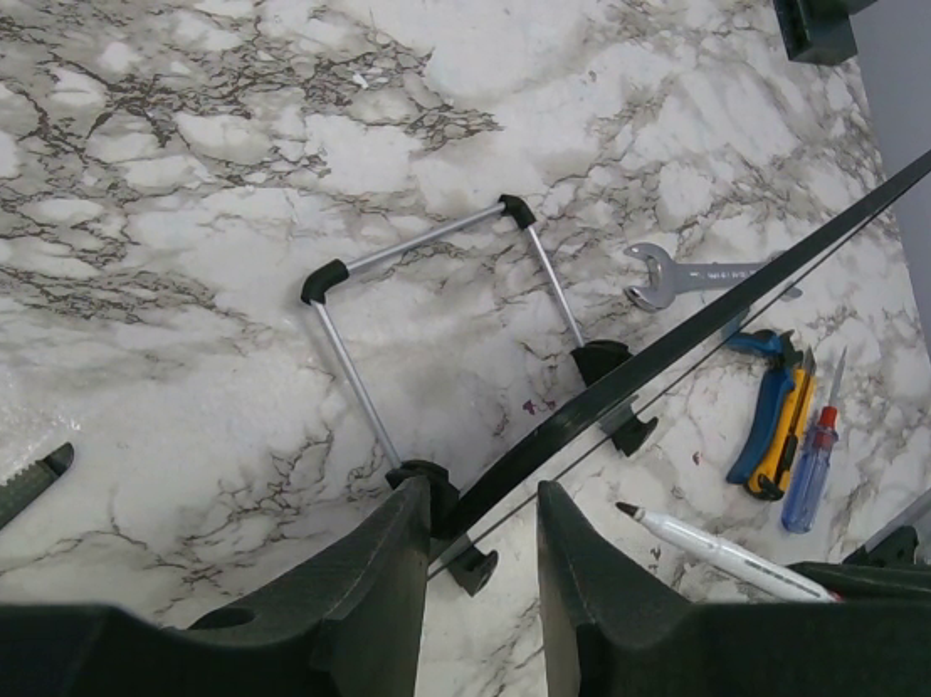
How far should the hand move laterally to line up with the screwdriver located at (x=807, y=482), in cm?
24.2 cm to the right.
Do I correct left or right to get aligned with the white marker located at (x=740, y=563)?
Right.
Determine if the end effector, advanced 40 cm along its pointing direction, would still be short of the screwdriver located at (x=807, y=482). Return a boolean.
False
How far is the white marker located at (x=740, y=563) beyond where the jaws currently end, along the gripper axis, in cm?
1.4 cm.
